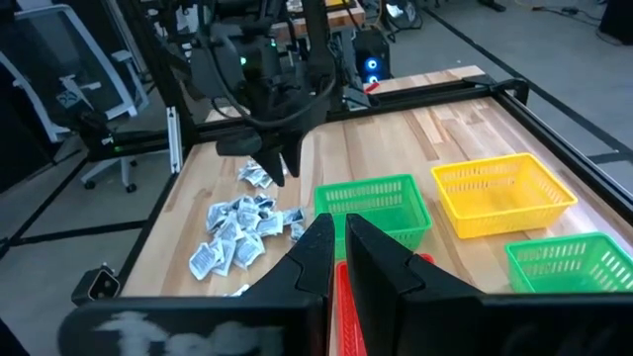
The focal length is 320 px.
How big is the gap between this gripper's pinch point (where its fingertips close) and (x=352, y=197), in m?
0.40

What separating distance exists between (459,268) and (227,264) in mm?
319

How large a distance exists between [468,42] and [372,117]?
10.039ft

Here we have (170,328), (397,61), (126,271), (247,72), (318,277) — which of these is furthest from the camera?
(397,61)

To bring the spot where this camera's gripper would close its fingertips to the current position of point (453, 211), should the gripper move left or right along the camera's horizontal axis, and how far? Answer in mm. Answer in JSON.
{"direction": "right", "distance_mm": 171}

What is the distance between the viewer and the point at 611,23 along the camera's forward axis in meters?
2.75

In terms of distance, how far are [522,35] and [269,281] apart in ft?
12.88

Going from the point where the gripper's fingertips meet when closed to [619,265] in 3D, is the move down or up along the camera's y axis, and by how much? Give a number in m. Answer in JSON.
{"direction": "down", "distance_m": 0.076}

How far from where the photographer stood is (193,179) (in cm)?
67.0

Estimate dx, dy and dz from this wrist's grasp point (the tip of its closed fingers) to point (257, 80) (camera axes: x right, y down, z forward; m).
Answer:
(-0.082, -0.138, 0.290)

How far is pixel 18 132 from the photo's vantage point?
2304 millimetres

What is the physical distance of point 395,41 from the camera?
3573 millimetres

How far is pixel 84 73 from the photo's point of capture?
1709 mm

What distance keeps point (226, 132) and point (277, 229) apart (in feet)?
1.22

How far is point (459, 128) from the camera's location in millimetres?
658

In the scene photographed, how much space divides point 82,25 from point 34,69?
0.33 m

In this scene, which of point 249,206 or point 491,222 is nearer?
point 491,222

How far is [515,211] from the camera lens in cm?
40.1

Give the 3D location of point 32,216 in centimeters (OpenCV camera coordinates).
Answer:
(-179.7, 24.9, 202.3)

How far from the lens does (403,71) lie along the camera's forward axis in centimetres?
288.7

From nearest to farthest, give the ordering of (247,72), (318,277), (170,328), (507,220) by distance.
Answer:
1. (170,328)
2. (318,277)
3. (247,72)
4. (507,220)

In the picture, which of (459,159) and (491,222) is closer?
(491,222)

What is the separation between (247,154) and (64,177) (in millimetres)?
2628

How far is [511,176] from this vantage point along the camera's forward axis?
19.69 inches

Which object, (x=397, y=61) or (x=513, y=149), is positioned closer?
(x=513, y=149)

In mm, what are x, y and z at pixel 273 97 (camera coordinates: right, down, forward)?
(-53, -101, 410)

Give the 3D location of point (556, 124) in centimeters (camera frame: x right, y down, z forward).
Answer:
(145.5, -31.8, 191.8)
